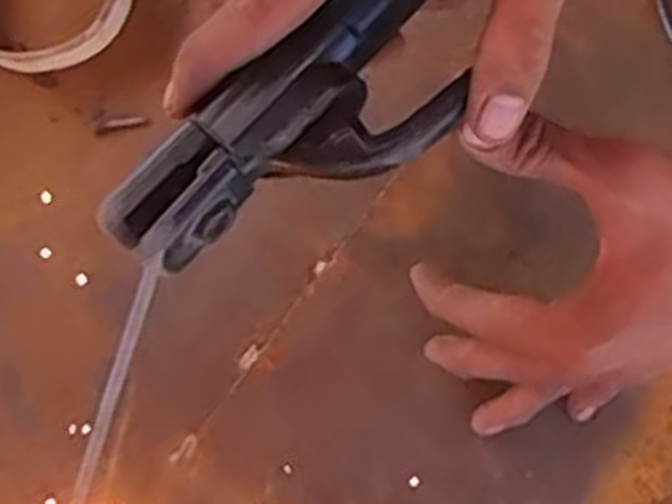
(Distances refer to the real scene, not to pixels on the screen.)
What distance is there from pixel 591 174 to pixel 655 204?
0.022 metres

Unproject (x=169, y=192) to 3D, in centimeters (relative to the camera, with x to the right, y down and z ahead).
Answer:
(-4.8, -1.9, 28.7)

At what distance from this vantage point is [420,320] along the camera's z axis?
426mm

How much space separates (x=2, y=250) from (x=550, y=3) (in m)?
0.299

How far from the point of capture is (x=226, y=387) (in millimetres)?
435

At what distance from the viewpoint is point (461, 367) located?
398mm

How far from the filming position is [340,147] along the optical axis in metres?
0.282

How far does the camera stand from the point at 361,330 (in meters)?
0.429

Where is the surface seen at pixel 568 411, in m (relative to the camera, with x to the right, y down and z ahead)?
(0.102, 0.068, 0.411)

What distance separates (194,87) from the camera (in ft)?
0.946

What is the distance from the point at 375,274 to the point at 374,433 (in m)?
0.068

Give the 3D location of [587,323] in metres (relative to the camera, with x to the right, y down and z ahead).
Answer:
(0.087, 0.024, 0.321)

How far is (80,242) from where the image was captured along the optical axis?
452 mm

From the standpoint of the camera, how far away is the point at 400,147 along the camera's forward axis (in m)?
0.280

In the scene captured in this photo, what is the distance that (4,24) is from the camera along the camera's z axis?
1.534ft
